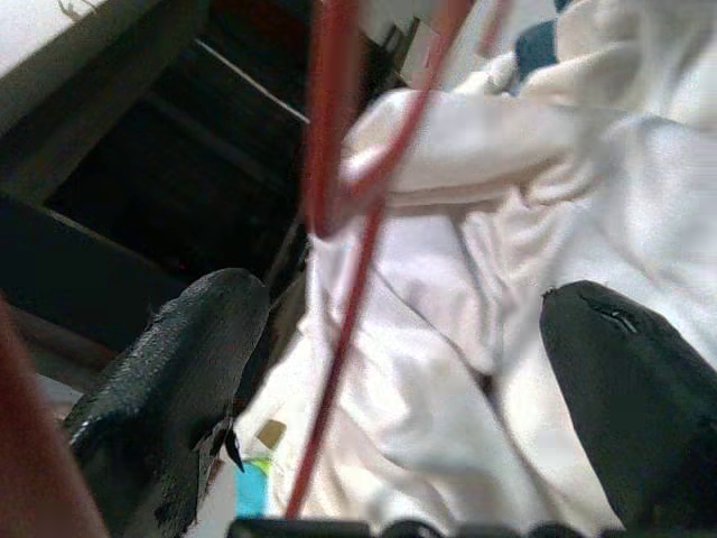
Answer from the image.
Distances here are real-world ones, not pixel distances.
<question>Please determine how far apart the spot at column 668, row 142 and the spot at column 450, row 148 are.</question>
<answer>7.8 centimeters</answer>
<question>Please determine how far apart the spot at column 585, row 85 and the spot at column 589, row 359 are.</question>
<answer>16.3 centimeters</answer>
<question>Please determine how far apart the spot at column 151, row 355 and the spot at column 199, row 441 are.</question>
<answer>1.6 centimeters</answer>
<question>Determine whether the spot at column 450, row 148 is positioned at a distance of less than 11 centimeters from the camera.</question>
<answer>Nope</answer>
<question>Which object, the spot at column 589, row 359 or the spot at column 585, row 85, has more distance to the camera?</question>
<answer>The spot at column 585, row 85</answer>
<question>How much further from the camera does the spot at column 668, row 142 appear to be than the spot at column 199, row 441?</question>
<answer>8.6 centimeters</answer>
